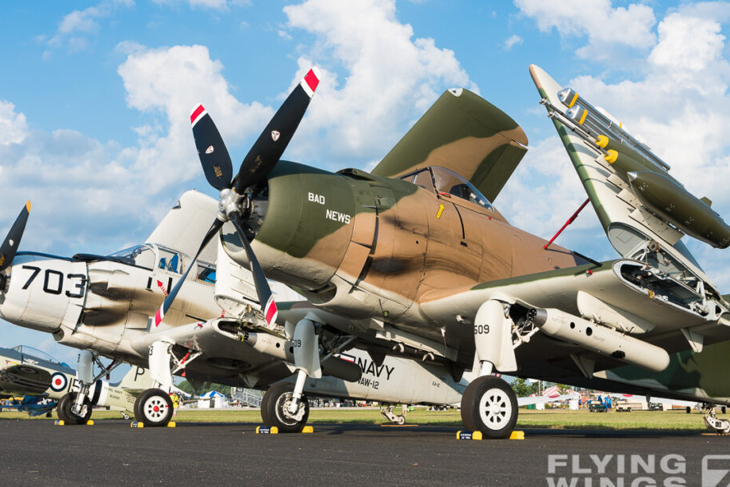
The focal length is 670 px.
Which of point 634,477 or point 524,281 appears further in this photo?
point 524,281

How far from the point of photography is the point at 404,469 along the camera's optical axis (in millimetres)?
5399

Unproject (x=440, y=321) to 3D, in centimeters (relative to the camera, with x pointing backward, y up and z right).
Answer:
(-1041, -121, 117)

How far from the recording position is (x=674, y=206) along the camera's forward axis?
31.6 feet

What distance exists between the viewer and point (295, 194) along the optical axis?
355 inches

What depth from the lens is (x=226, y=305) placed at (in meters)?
14.7

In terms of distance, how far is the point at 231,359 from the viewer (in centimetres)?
1784

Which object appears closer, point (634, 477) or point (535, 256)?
point (634, 477)

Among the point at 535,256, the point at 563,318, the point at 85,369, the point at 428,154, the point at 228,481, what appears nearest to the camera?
the point at 228,481

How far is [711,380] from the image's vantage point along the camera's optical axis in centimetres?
1311

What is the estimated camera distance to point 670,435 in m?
12.1

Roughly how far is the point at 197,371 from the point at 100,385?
3761 millimetres

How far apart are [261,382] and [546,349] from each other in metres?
9.89

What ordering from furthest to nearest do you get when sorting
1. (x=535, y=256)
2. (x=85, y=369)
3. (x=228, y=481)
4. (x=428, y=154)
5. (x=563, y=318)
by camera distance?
(x=85, y=369) → (x=428, y=154) → (x=535, y=256) → (x=563, y=318) → (x=228, y=481)

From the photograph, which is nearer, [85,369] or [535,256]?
[535,256]

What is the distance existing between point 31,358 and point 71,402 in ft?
43.6

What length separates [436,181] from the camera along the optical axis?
1102 cm

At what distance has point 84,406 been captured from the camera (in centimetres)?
1943

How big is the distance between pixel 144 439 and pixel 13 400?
52.5 meters

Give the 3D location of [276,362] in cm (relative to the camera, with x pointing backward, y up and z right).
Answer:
(-1770, -313, -234)

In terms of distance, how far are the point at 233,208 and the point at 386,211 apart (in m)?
2.16

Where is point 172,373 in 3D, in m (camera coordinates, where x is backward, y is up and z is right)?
(-16.87, -3.27, -4.85)

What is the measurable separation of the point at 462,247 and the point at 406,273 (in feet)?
3.60
